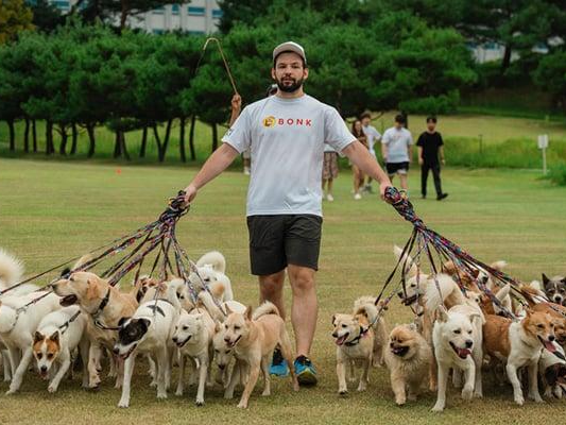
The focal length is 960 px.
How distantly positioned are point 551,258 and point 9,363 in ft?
31.6

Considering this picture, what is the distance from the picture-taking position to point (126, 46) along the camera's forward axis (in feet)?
196

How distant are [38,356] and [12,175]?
30.2 metres

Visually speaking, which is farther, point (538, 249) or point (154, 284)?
point (538, 249)

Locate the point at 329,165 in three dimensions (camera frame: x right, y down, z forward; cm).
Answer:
(120, -122, 2471)

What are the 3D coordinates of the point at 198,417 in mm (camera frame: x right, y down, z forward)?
(-579, 1394, 6551)

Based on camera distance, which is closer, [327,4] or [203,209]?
[203,209]

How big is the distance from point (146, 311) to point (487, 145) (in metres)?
53.7

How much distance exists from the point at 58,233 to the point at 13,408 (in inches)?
426

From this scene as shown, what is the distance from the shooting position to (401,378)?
6964 millimetres

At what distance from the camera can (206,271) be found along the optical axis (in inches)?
352

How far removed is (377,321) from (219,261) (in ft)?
7.59

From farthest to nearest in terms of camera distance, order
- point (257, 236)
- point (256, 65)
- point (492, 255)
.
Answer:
point (256, 65) → point (492, 255) → point (257, 236)

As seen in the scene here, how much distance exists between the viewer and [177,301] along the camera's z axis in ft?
25.3

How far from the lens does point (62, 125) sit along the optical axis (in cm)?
6137

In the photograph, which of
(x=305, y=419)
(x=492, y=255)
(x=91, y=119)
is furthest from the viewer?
(x=91, y=119)

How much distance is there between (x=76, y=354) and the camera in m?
7.88

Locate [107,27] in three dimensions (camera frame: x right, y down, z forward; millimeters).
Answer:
(-12733, -13466, 69829)

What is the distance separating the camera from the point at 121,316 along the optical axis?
7.24m

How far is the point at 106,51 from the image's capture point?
59067 mm

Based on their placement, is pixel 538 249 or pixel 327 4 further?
pixel 327 4

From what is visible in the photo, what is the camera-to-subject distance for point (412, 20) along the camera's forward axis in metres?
58.0

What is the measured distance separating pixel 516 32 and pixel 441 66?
1159 inches
